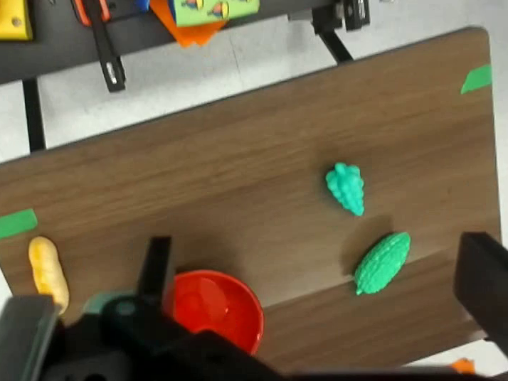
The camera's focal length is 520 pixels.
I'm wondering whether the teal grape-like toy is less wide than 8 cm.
Yes
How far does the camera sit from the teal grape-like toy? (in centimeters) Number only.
61.3
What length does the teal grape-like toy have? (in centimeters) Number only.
5.7
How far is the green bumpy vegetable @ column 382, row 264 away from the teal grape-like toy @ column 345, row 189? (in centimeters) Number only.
13.4
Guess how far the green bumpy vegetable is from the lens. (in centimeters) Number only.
68.1
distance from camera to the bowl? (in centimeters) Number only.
65.8
